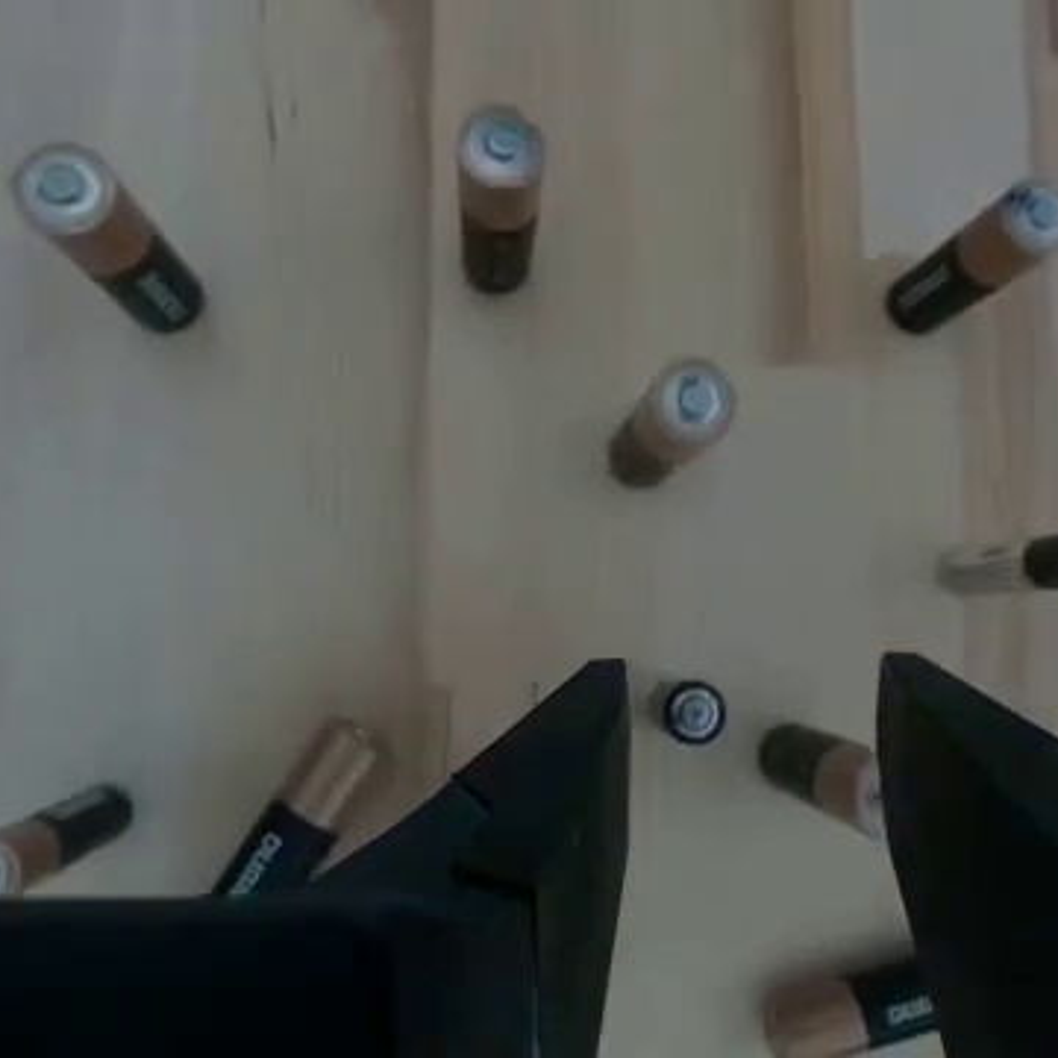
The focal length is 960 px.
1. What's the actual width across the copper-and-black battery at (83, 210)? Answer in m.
Around 0.013 m, I'd say.
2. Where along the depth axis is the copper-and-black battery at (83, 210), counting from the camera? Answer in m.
The copper-and-black battery at (83, 210) sits about 0.135 m away.
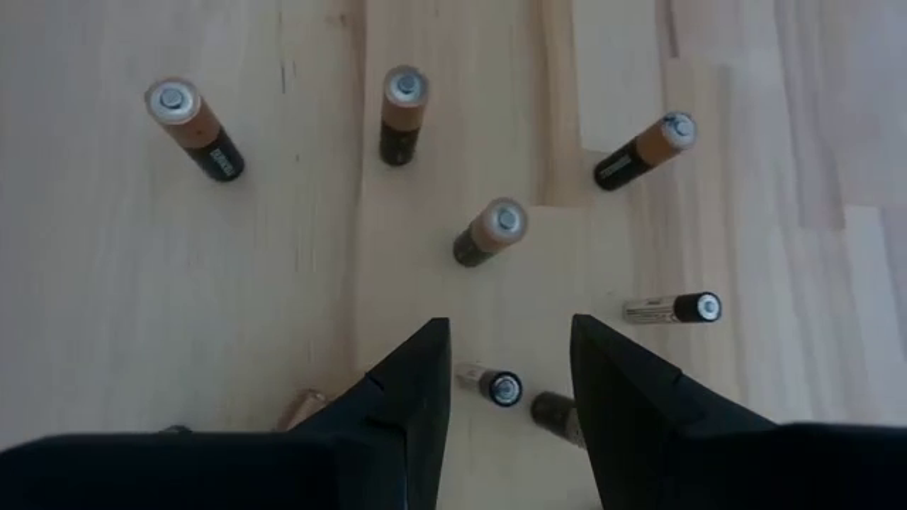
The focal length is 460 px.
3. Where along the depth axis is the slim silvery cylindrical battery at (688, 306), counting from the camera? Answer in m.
The slim silvery cylindrical battery at (688, 306) sits about 0.155 m away.
